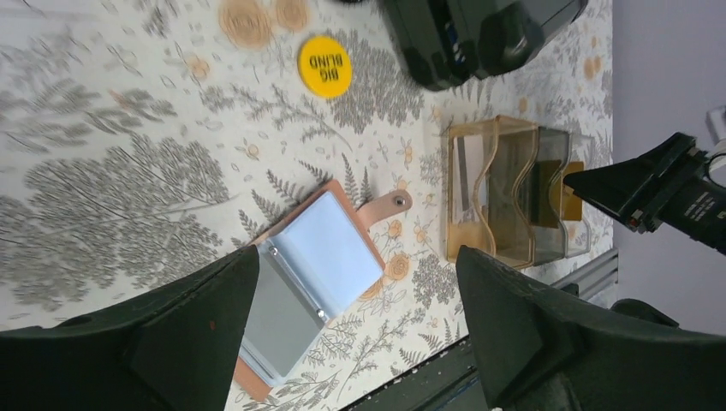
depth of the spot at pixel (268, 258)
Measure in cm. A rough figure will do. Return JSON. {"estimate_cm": 28}
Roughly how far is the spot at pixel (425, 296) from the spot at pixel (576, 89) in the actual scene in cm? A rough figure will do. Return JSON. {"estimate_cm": 46}
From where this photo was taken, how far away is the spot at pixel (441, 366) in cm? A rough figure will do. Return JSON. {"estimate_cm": 43}
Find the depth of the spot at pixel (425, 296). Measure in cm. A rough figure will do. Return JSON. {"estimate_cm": 40}
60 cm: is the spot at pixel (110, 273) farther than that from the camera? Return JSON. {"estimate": false}
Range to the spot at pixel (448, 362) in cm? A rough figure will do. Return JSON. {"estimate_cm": 43}
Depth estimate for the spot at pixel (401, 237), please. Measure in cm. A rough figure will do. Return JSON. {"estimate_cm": 38}
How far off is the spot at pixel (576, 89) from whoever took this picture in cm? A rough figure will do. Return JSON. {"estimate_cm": 61}
